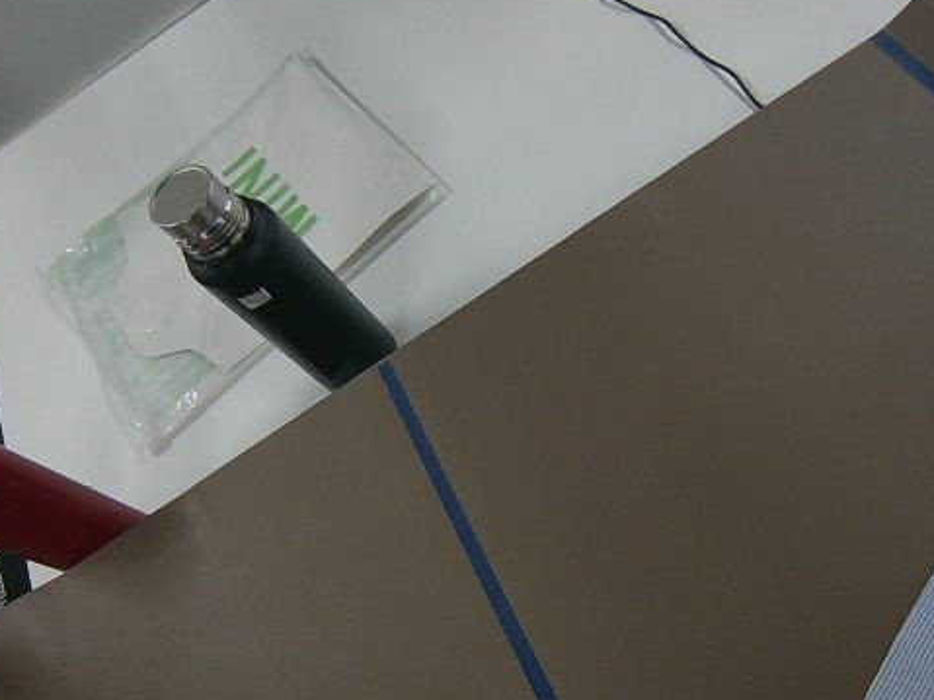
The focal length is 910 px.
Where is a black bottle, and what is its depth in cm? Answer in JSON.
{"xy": [275, 287], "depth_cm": 61.4}
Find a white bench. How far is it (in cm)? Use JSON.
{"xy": [527, 102], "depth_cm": 83.1}
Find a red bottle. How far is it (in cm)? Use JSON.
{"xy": [10, 505], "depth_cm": 59.2}
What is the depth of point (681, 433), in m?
0.537
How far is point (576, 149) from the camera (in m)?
0.791
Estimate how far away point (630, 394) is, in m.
0.558
